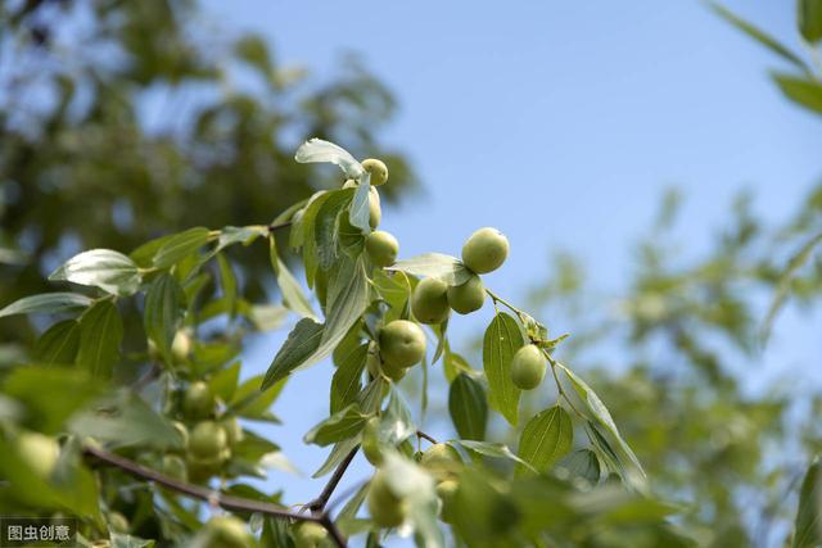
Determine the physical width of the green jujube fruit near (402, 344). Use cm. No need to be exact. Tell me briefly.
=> Somewhere near 2 centimetres.
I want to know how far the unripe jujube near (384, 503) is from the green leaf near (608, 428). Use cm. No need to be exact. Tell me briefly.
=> Estimated: 12 centimetres.
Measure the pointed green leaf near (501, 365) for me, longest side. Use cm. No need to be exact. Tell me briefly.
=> I'd say 5 centimetres.
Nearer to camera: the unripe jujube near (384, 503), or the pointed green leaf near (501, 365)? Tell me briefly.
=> The unripe jujube, by the look of it.
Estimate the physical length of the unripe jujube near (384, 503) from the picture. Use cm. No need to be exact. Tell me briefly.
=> It comes to about 2 centimetres.
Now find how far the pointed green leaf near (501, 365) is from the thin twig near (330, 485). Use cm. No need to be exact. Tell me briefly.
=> Somewhere around 13 centimetres.
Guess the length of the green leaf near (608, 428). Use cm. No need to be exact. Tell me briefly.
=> My estimate is 7 centimetres.
